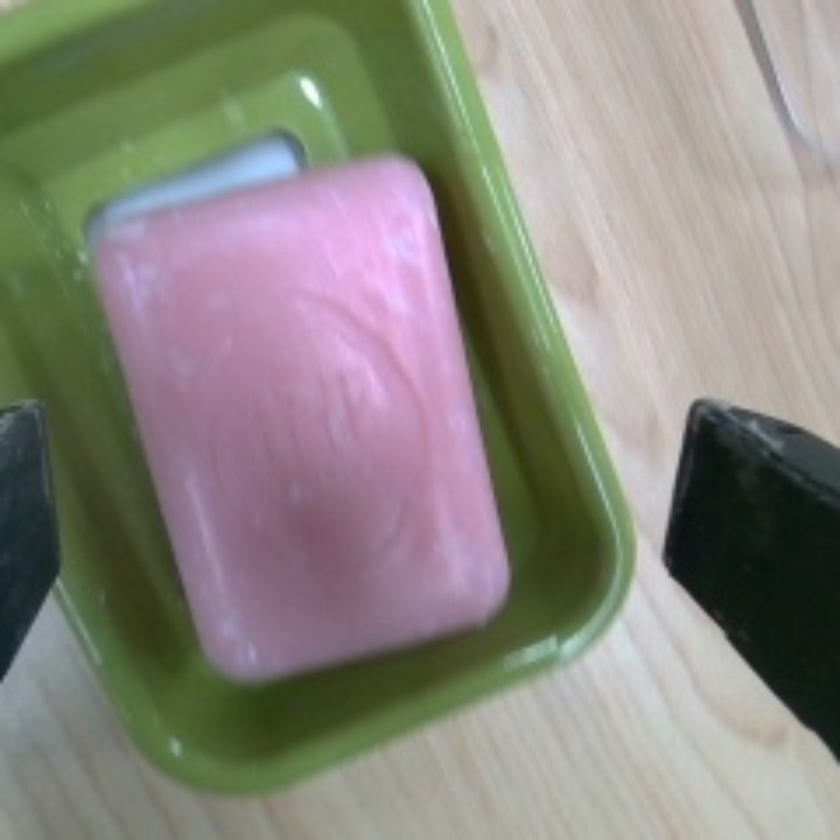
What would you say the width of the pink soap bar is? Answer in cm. 4.9 cm
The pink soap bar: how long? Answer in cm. 7.2 cm
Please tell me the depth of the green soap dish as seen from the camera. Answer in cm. 12.4 cm
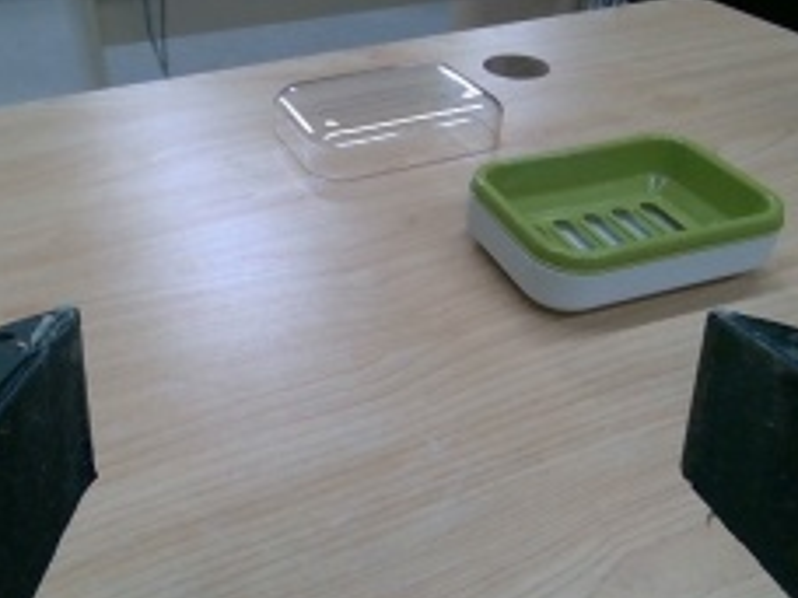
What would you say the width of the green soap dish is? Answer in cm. 13.5 cm
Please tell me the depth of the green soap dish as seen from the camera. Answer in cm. 38.8 cm
